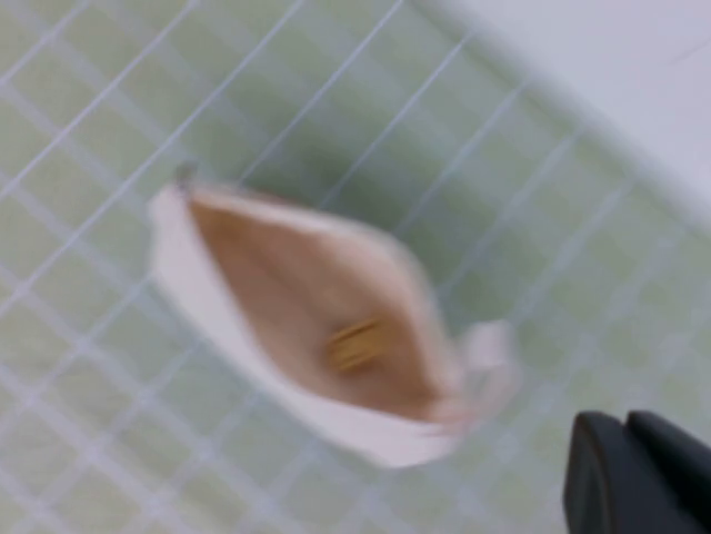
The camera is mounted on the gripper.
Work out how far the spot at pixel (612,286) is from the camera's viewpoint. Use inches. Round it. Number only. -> 18
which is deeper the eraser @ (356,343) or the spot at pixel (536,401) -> spot at pixel (536,401)
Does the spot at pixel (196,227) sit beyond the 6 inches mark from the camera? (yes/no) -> yes
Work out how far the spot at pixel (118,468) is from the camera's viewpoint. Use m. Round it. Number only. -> 0.39
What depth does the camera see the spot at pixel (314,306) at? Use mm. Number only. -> 388
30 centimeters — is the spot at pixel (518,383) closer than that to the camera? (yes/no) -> no
